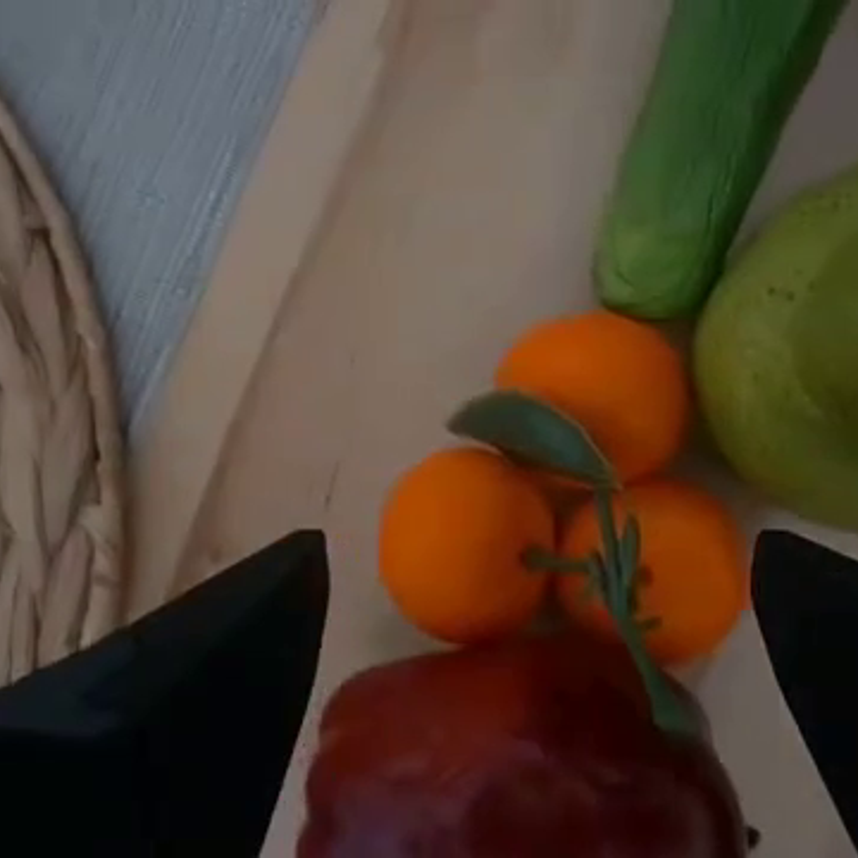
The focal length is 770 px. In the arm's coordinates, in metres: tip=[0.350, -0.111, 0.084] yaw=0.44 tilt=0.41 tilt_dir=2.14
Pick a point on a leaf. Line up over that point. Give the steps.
Leaf: pixel (537, 434)
Going straight down, the gripper lands at: (541, 538)
Offset right in the picture ≈ -0.001 m
Offset up in the picture ≈ 0.023 m
Picture right, in the arm's axes = (cos(yaw), sin(yaw)) = (cos(0.44), sin(0.44)) = (0.905, 0.426)
Picture up, in the arm's axes = (-sin(yaw), cos(yaw)) = (-0.426, 0.905)
Move = offset right · picture right + offset up · picture up = -0.001 · (0.905, 0.426) + 0.023 · (-0.426, 0.905) = (-0.011, 0.020) m
New position = tip + move = (0.350, -0.111) + (-0.011, 0.020) = (0.339, -0.091) m
Length of the move = √((-0.011)² + 0.020²) = 0.023 m
Already lined up (within 0.02 m)? 0.023 ≥ 0.02, so no
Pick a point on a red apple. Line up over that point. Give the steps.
Red apple: pixel (520, 751)
Going straight down, the gripper lands at: (541, 538)
Offset right in the picture ≈ -0.005 m
Offset up in the picture ≈ -0.036 m
Picture right, in the arm's axes = (cos(yaw), sin(yaw)) = (cos(0.44), sin(0.44)) = (0.905, 0.426)
Picture up, in the arm's axes = (-sin(yaw), cos(yaw)) = (-0.426, 0.905)
Move = offset right · picture right + offset up · picture up = -0.005 · (0.905, 0.426) + (-0.036) · (-0.426, 0.905) = (0.011, -0.035) m
New position = tip + move = (0.350, -0.111) + (0.011, -0.035) = (0.361, -0.146) m
Length of the move = √(0.011² + (-0.035)²) = 0.037 m
Already lined up (within 0.02 m)? 0.037 ≥ 0.02, so no
